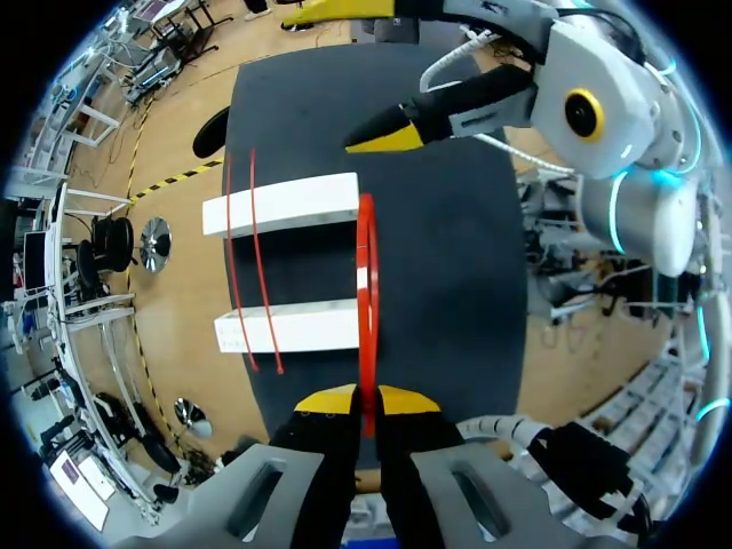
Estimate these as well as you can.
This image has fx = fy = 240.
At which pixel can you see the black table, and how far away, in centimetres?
(x=458, y=262), 49.6 cm
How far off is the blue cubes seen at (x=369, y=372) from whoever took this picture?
No blue cubes in view, so I can't say.
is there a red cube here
nope
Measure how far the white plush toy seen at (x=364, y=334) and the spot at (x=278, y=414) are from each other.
The camera can't see the white plush toy from here.
